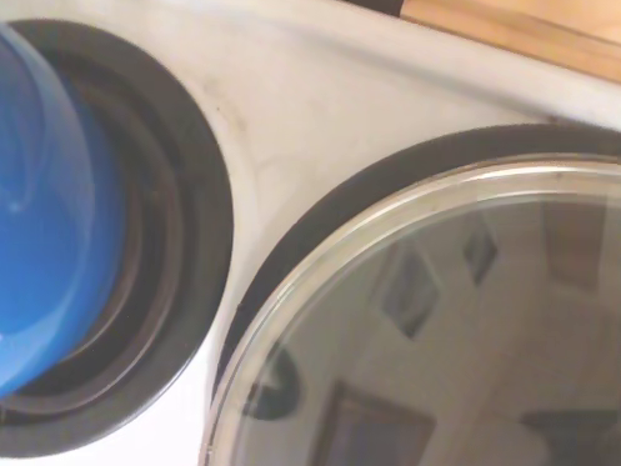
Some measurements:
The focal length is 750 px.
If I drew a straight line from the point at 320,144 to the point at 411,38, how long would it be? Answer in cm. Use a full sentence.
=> Measured in 3D, the distance from the point at 320,144 to the point at 411,38 is 5.6 centimeters.
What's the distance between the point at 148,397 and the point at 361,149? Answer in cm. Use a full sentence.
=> The point at 148,397 and the point at 361,149 sit about 13.0 centimeters from each other.
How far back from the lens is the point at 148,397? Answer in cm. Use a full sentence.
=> The point at 148,397 sits 30.0 centimeters from the camera.
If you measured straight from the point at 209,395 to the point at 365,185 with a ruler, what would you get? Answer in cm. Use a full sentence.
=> The direct distance between the point at 209,395 and the point at 365,185 works out to 10.3 centimeters.
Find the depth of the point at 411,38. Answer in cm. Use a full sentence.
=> From the look of it, the point at 411,38 is 30.0 centimeters from the camera.
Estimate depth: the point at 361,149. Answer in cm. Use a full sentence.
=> Looking through the camera, the point at 361,149 is about 29.8 centimeters away.
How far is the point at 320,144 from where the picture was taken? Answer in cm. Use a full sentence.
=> The estimated depth of the point at 320,144 from the camera is 30.2 centimeters.
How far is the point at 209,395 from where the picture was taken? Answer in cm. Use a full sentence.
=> The photo places the point at 209,395 at a depth of 29.8 centimeters.
